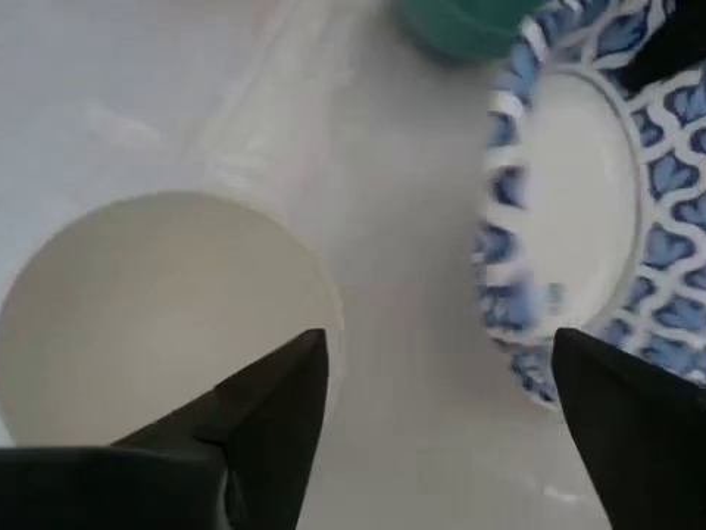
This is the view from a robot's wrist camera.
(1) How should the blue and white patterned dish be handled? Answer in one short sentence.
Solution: Grip it gently by the rim and keep it level, as it may be breakable.
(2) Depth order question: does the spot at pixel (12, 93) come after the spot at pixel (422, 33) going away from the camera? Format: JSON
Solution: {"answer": false}
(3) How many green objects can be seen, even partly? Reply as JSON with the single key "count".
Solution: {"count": 1}
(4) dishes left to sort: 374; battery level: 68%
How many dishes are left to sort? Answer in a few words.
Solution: 374 dishes
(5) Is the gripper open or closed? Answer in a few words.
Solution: It is open.
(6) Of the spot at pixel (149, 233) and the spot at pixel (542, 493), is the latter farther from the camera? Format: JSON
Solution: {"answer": true}
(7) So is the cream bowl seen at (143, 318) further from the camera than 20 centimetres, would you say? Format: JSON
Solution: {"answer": true}
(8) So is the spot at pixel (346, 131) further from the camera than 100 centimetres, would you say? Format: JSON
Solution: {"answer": false}
